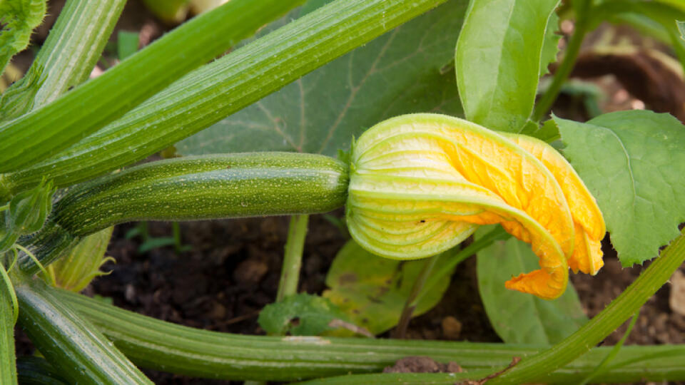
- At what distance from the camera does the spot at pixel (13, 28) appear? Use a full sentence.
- The spot at pixel (13, 28) has a depth from the camera of 35.6 centimetres.
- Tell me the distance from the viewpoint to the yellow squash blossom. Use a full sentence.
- The yellow squash blossom appears at a camera distance of 36.6 centimetres.
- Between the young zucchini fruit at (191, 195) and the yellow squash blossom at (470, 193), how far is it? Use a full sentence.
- From the yellow squash blossom at (470, 193) to the young zucchini fruit at (191, 195) it is 11.0 centimetres.
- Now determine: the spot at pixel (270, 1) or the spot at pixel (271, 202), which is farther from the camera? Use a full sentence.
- For the spot at pixel (270, 1) versus the spot at pixel (271, 202), the deeper object is the spot at pixel (271, 202).
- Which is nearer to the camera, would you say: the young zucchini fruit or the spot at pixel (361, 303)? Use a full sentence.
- In the comparison between the young zucchini fruit and the spot at pixel (361, 303), the closer to the camera is the young zucchini fruit.
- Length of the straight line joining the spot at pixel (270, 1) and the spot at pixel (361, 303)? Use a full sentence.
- A string stretched from the spot at pixel (270, 1) to the spot at pixel (361, 303) would measure 21.4 centimetres.
